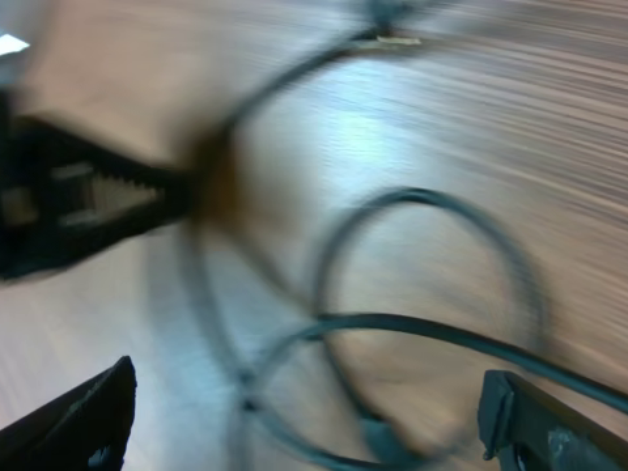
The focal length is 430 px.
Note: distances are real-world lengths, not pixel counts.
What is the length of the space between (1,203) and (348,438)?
0.554ft

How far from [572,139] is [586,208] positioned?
0.080 feet

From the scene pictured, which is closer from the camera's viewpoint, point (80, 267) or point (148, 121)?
point (148, 121)

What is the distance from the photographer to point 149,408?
25.4 cm

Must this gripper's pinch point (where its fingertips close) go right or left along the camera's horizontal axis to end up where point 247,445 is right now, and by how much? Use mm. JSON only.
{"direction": "left", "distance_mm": 33}

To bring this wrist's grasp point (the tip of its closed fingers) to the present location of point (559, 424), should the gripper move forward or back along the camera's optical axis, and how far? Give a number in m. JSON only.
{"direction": "back", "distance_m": 0.026}

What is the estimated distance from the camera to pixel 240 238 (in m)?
0.221

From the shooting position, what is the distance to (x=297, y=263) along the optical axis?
0.662ft

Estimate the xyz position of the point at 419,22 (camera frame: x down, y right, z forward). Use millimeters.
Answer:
(-88, 44, 175)

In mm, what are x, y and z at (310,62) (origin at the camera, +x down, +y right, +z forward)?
(-83, -2, 203)

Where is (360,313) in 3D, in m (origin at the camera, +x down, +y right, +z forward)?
(0.034, 0.020, 0.184)

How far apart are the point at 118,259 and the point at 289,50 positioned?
0.172 metres

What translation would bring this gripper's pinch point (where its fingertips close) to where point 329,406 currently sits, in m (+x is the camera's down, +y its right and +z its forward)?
(0.042, 0.007, 0.095)

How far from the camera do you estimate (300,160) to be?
20.3 cm

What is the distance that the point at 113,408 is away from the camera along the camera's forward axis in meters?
0.084

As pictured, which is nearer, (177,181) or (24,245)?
(24,245)

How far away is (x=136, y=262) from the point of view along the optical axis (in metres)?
0.266

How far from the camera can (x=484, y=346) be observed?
0.513ft

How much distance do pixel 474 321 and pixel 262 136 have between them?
133 mm

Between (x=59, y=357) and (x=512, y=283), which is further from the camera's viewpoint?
(x=59, y=357)

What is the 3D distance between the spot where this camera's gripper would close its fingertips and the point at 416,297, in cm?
8.7

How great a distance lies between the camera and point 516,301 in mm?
152

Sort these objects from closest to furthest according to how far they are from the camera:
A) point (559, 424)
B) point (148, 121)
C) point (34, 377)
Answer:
point (559, 424) < point (148, 121) < point (34, 377)

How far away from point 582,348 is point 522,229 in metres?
0.044

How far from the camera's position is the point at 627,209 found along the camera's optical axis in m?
0.135

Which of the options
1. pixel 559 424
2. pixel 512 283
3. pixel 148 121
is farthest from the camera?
pixel 148 121

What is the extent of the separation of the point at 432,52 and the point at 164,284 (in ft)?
0.620
